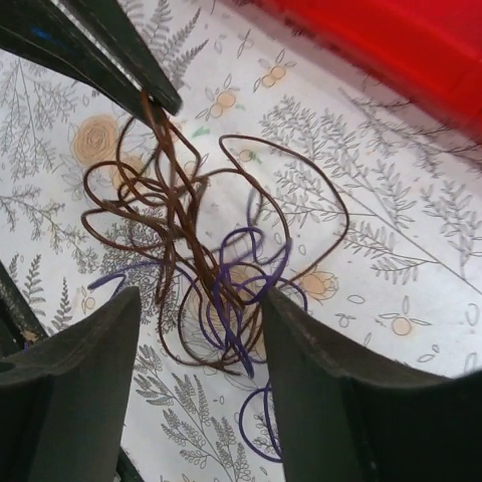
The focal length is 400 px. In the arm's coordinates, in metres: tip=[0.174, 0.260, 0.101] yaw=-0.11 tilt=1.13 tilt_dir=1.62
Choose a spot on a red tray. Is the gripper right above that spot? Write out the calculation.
Red tray: at (452, 54)
Going straight down, the gripper lands at: (248, 311)
Offset right in the picture ~ 0.108 m
Offset up in the picture ~ 0.110 m
Picture right, in the arm's axes = (cos(yaw), sin(yaw)) = (cos(-0.11), sin(-0.11)) = (0.994, -0.110)
Picture up, in the arm's axes = (-sin(yaw), cos(yaw)) = (0.110, 0.994)
Move = offset right * picture right + offset up * picture up = 0.108 * (0.994, -0.110) + 0.110 * (0.110, 0.994) = (0.119, 0.097) m
Target = tip + move = (0.174, 0.260) + (0.119, 0.097) = (0.293, 0.357) m
Length of the move = sqrt(0.119**2 + 0.097**2) = 0.154 m
Lined up (within 0.02 m)? 0.154 >= 0.02, so no
